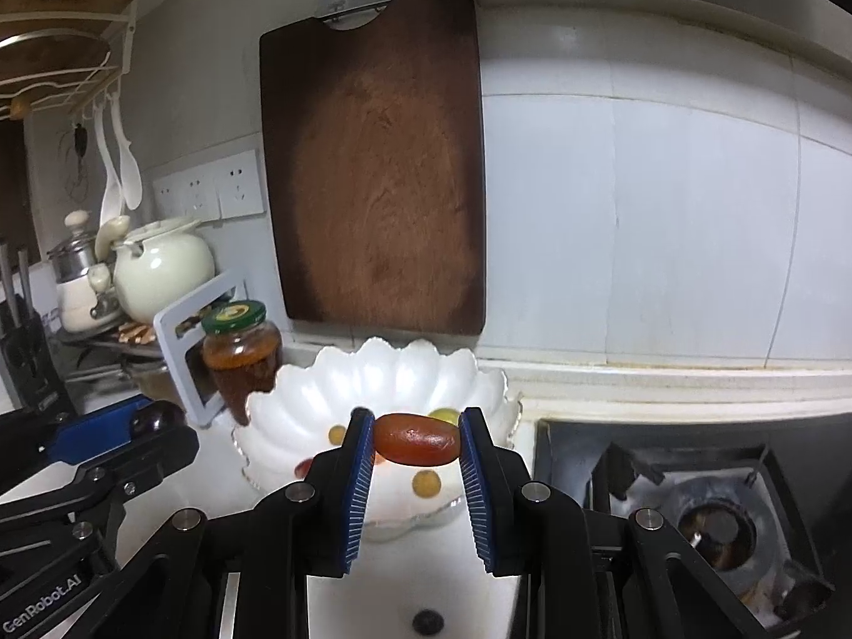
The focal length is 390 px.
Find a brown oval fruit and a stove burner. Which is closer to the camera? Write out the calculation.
Brown oval fruit: at (409, 439), depth ≈ 11.3 cm
Stove burner: at (711, 521), depth ≈ 19.9 cm
Depths: 11.3 < 19.9
Closer to the camera: brown oval fruit
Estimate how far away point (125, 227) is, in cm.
38.0
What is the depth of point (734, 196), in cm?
30.7
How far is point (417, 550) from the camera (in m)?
0.284
